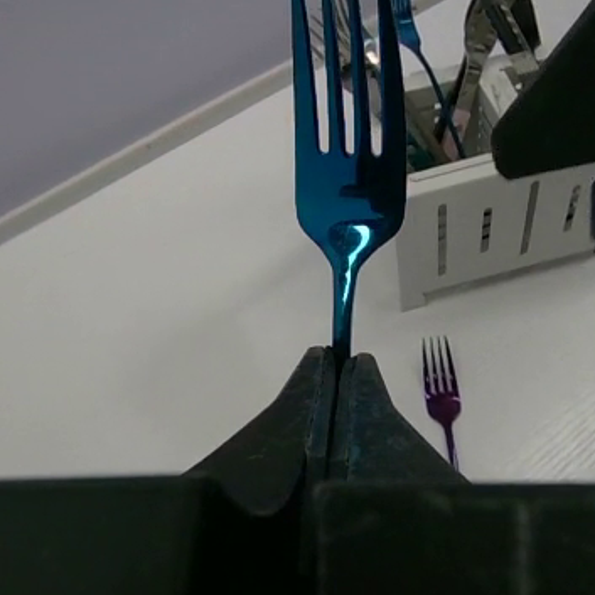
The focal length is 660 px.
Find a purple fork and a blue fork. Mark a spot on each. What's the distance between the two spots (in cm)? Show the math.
Purple fork: pixel (440, 381), depth ≈ 47.1 cm
Blue fork: pixel (351, 191), depth ≈ 13.8 cm
Offset across the image ≈ 10.2 cm
Depth offset = 47.1 − 13.8 = 33.3 cm
Straight-line distance = √(offset across the image² + depth offset²) = √(10.2² + 33.3²) = 34.8 cm
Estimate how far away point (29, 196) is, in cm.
61.6
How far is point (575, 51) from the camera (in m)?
0.158
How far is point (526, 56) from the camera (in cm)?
45.2
